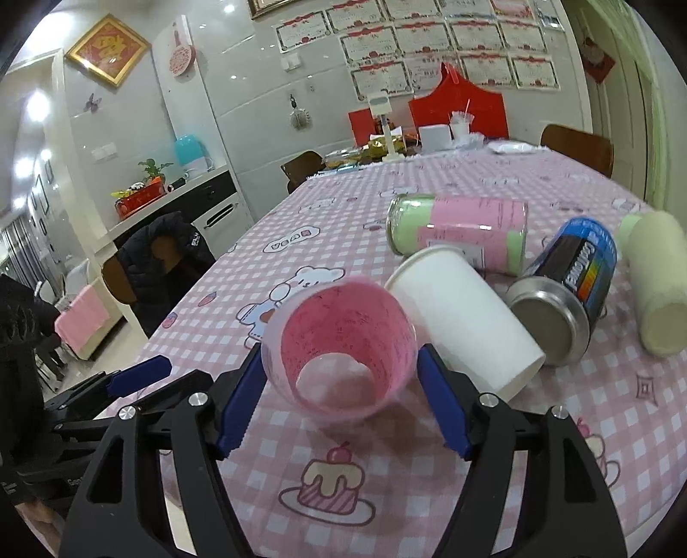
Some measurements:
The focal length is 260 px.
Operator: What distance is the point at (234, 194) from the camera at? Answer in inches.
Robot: 57.1
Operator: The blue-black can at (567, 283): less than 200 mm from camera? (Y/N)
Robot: Y
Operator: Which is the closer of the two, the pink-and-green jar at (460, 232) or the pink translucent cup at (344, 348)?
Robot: pink translucent cup
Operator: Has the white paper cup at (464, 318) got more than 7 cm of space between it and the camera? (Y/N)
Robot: Y
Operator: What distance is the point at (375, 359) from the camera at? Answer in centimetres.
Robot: 14.5
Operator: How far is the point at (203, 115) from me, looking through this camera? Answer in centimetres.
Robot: 120.4
